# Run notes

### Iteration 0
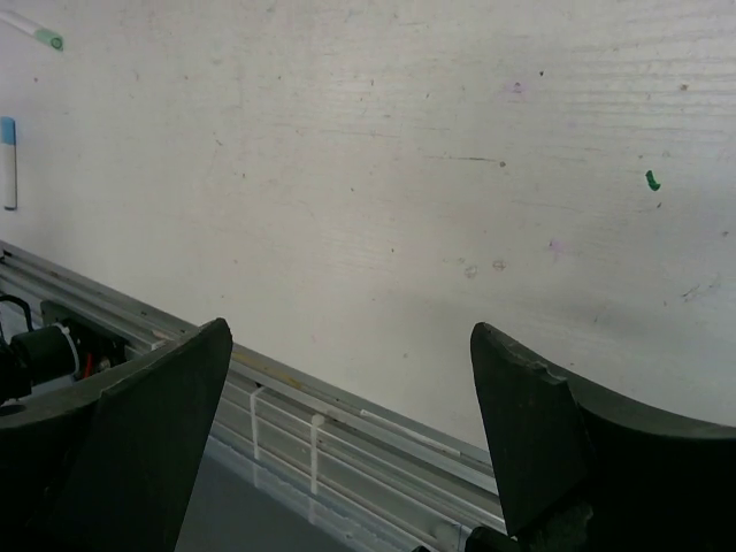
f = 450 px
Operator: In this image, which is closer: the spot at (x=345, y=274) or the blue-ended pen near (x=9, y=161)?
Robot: the spot at (x=345, y=274)
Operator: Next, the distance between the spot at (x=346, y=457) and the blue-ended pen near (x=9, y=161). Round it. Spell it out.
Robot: fifty-six centimetres
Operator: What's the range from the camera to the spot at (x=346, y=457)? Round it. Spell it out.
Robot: thirty-two centimetres
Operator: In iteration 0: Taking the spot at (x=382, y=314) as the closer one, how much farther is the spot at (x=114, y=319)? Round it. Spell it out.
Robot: twenty-three centimetres
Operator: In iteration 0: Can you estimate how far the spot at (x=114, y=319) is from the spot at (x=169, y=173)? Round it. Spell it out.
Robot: twenty-two centimetres

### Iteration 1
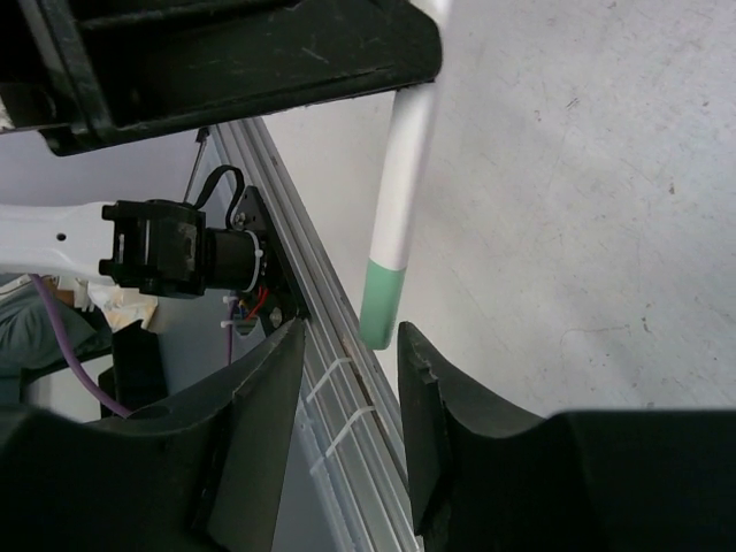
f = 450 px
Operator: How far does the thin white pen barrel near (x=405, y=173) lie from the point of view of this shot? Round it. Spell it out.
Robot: thirteen centimetres
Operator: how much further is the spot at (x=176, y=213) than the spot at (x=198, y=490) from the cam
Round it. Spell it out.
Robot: thirty-three centimetres
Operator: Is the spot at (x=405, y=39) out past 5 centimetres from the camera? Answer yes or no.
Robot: yes

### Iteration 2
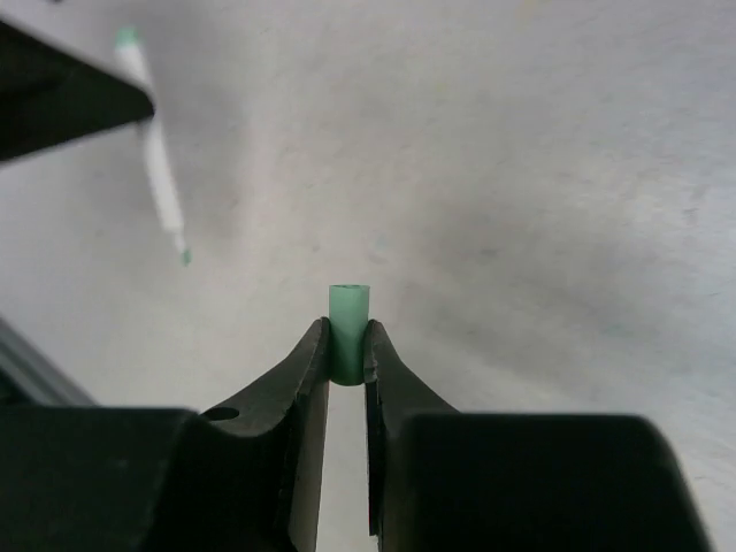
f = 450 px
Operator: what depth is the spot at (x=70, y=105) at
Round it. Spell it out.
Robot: eighteen centimetres
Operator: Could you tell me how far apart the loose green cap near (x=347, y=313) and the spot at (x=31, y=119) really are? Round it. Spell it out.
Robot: fifteen centimetres
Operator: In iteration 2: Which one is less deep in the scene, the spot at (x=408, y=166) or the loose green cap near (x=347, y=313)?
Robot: the loose green cap near (x=347, y=313)

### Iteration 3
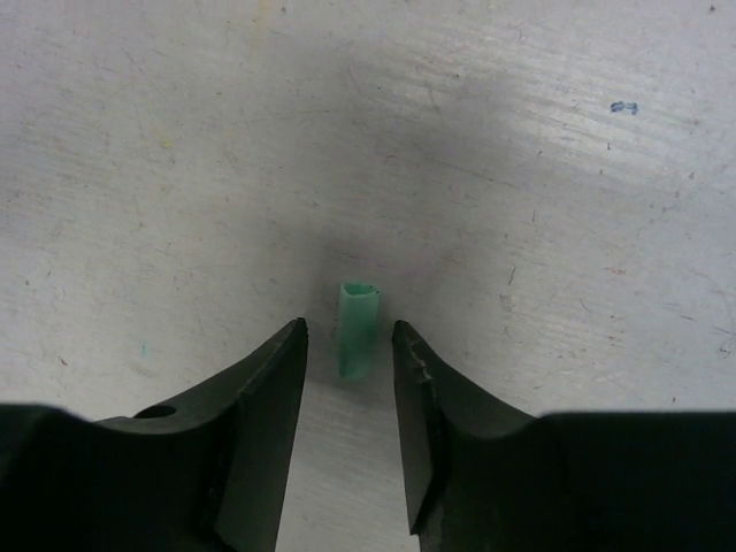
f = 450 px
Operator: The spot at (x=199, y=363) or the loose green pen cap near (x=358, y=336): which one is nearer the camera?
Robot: the loose green pen cap near (x=358, y=336)
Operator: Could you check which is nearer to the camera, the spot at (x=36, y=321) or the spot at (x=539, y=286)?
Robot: the spot at (x=539, y=286)
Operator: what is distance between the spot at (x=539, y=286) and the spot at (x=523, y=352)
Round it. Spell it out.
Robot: two centimetres

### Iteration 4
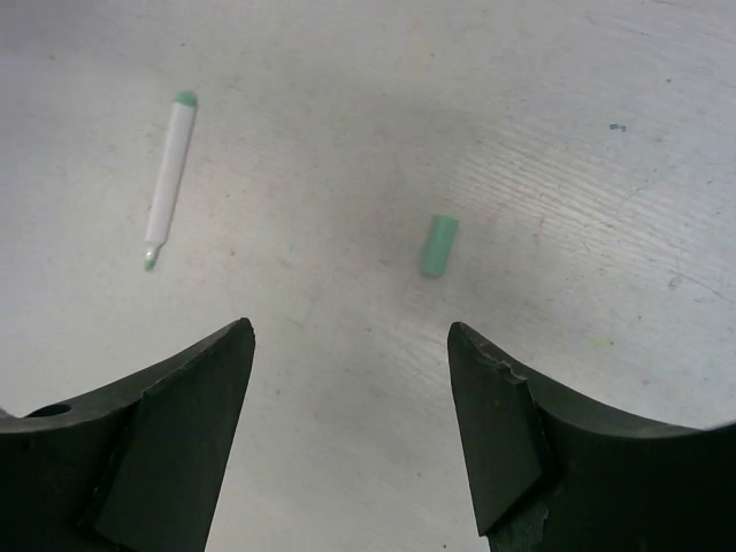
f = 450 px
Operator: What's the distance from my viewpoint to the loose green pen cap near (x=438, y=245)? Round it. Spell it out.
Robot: twenty-four centimetres
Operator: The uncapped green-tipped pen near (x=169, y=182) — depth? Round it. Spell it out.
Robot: twenty-eight centimetres
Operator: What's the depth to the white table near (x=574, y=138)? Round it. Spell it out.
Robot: twenty-one centimetres
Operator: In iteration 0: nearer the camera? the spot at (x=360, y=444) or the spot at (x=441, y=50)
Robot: the spot at (x=441, y=50)

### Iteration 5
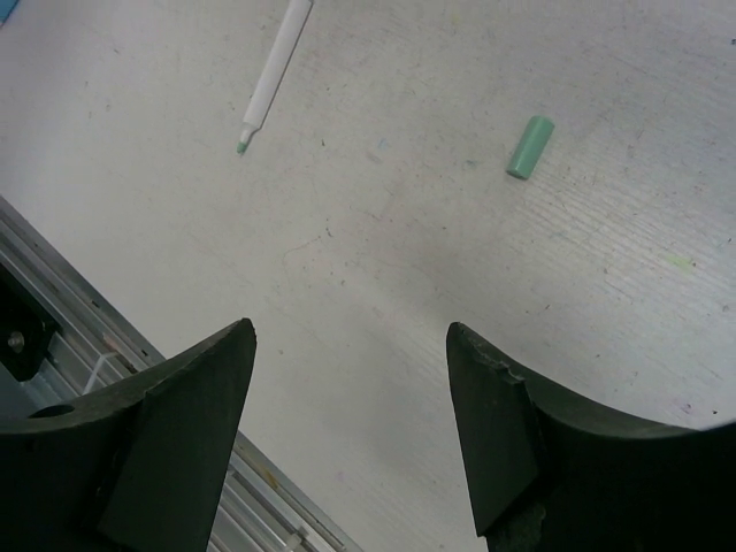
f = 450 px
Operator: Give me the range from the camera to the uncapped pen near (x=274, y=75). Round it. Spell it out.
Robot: thirty centimetres
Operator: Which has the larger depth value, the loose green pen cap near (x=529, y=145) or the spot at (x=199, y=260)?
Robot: the spot at (x=199, y=260)
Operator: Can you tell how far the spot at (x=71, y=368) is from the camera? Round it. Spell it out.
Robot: thirty-nine centimetres
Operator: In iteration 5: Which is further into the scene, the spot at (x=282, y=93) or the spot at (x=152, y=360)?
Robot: the spot at (x=152, y=360)
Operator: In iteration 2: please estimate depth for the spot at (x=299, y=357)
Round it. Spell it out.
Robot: eleven centimetres
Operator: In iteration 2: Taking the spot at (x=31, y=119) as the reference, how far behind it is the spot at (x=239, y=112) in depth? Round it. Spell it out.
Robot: ten centimetres
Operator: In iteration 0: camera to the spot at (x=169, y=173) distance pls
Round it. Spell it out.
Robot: thirty-seven centimetres
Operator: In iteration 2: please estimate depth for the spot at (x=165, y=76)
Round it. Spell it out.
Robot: thirty centimetres
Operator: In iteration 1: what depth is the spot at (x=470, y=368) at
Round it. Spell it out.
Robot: twenty-six centimetres
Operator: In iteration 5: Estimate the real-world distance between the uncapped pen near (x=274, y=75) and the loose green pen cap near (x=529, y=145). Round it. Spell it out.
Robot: seventeen centimetres
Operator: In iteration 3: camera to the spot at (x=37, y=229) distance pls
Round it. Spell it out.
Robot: sixteen centimetres
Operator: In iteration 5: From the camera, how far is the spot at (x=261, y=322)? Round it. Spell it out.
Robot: thirty-one centimetres
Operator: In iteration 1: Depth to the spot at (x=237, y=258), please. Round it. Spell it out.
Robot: forty-four centimetres
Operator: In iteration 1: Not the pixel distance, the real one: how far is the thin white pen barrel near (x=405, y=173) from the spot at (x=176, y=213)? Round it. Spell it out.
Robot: thirty-two centimetres
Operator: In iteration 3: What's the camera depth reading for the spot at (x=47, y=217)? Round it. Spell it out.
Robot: sixteen centimetres
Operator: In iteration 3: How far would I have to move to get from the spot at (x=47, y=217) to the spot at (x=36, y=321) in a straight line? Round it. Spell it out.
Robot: five centimetres
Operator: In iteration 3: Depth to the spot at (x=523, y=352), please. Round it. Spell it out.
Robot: fourteen centimetres
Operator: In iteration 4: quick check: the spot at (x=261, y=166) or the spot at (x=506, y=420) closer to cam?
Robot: the spot at (x=506, y=420)
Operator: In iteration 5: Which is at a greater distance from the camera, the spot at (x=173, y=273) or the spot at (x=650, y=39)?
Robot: the spot at (x=173, y=273)
